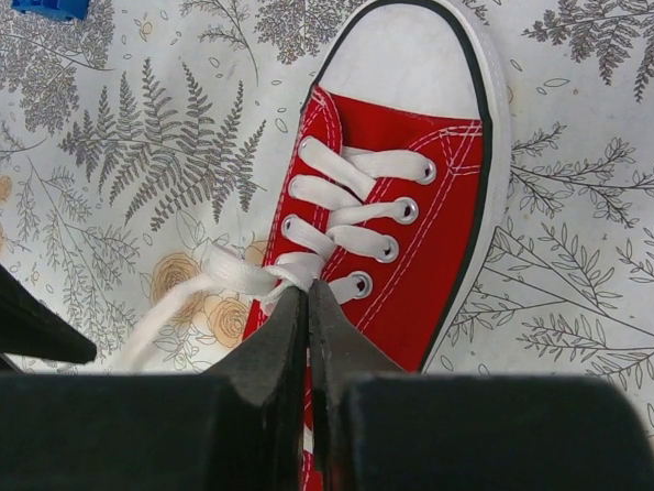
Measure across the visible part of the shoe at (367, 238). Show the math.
Real span ≈ 8.4 cm
Edge pixels: (285, 181), (461, 303)
Span in pixels = √((461 - 285)² + (303 - 181)²) = 214 px
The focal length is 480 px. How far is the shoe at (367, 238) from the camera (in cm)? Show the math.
Depth = focal length · real span / span in pixels = 480 · 8.4 / 214 = 18.8 cm
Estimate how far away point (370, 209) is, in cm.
17.3
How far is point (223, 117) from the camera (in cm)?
26.3
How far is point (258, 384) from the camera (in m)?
0.072
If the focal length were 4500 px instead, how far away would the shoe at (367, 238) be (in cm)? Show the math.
Depth = focal length · real span / span in pixels = 4500 · 8.4 / 214 = 176.6 cm
